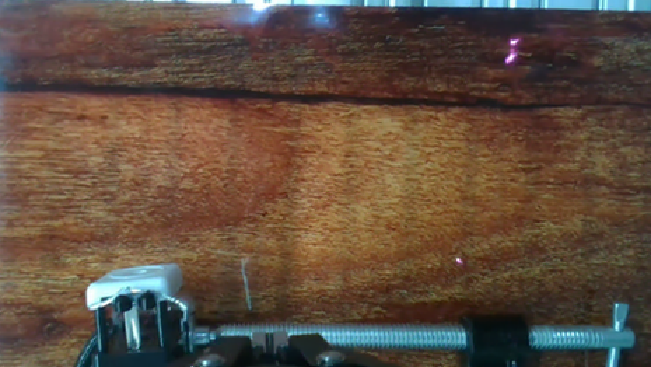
Point x=237, y=168 is how far from the camera?
0.416m
i need the depth for point x=637, y=118
0.432m
So how far away from us is point x=38, y=352 in this picture?
0.408m
Camera-to-point x=49, y=322 range?
0.408m
How much distance separates the camera from point x=13, y=52?
0.404m
